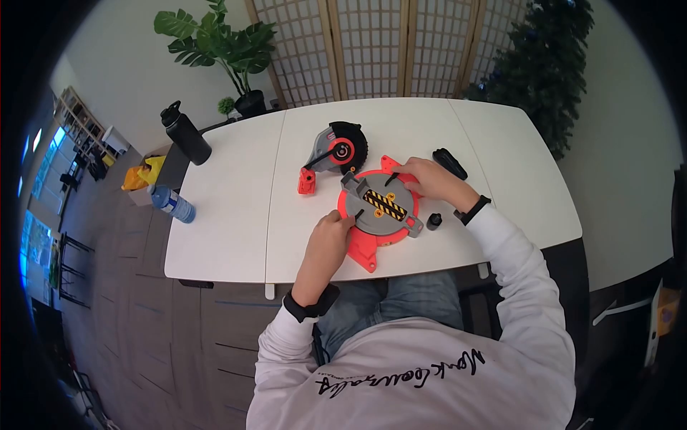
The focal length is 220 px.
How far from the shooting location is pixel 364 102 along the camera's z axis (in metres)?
0.690

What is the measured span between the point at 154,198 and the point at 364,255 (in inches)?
24.20

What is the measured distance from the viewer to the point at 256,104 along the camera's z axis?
111.8 cm

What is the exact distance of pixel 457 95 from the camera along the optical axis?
4.343 feet

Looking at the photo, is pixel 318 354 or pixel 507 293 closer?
pixel 507 293

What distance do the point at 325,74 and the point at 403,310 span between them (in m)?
1.324

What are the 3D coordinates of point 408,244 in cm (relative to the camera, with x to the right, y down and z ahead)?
(12.5, 5.7, 49.4)

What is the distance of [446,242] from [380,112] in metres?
0.463

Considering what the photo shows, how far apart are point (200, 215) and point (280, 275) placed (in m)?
0.367

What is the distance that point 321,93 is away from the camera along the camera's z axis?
1292mm

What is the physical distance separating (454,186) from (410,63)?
46.06 inches

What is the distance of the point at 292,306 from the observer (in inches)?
14.05

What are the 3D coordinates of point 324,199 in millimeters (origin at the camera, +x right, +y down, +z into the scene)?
(-74, -52, 555)

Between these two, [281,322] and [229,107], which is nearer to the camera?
[281,322]

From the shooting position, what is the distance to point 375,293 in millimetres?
598

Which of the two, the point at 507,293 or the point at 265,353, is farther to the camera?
the point at 265,353

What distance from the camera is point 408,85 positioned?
49.44 inches

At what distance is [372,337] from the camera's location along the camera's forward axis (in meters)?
0.430

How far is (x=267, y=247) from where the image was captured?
52.2cm

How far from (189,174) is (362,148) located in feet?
2.186

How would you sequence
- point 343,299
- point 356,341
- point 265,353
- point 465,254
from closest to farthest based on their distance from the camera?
point 265,353 < point 356,341 < point 465,254 < point 343,299

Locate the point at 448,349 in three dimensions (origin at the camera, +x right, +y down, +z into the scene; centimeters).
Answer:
(15.6, 21.4, 29.4)

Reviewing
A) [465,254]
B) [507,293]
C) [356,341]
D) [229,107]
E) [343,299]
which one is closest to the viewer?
[507,293]
